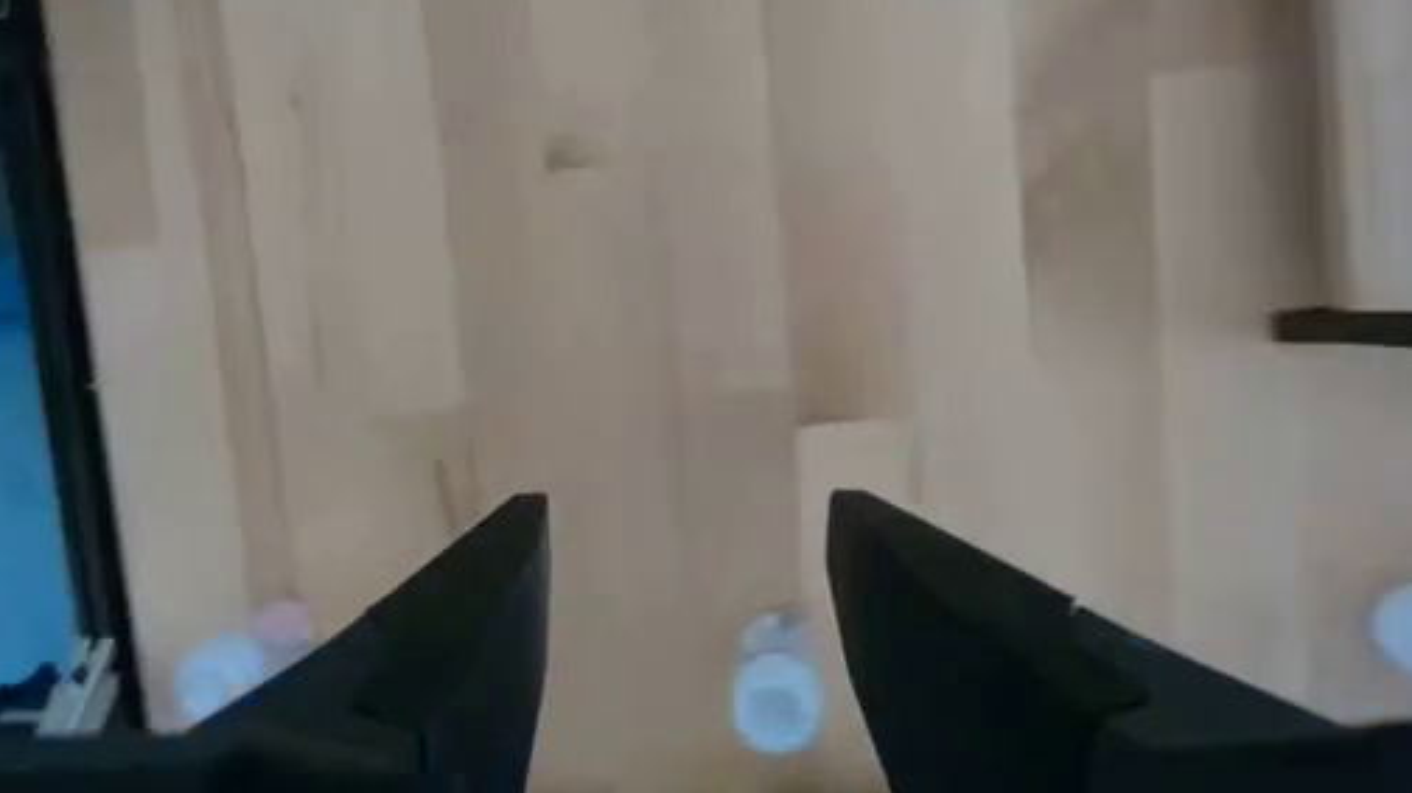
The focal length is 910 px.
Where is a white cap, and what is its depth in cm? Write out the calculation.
Pixel: (780, 699)
Endpoints: (778, 654), (778, 752)
Size in the image = 752 − 654 = 98 px
Actual size ≈ 3.4 cm
Depth = focal length × actual size ÷ size in the image = 910 × 3.4 ÷ 98 = 31.6 cm
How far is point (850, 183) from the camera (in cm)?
36.8
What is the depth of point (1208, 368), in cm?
34.6
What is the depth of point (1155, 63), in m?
0.341
